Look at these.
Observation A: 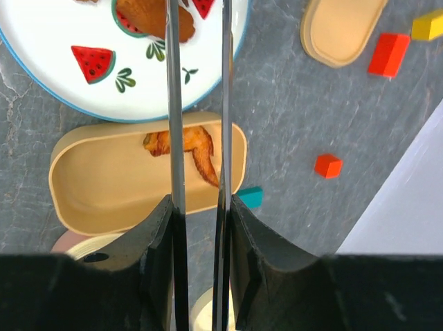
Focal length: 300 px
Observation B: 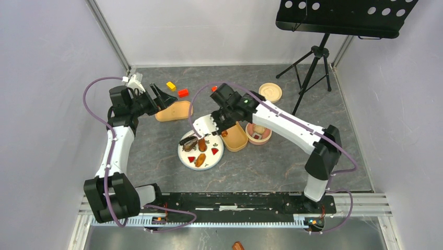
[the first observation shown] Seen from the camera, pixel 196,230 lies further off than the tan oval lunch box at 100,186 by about 9.5 centimetres.
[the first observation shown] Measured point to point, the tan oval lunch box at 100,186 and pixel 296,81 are 25.4 centimetres apart.
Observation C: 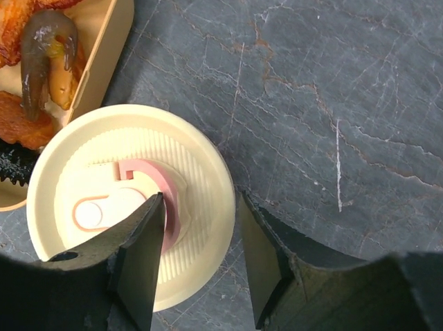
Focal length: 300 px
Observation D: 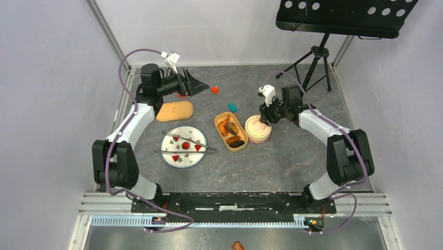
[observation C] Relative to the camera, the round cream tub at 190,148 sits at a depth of 16.3 centimetres.
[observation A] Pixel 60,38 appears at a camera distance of 22.8 centimetres.
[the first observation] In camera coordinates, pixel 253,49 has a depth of 32.0 centimetres.
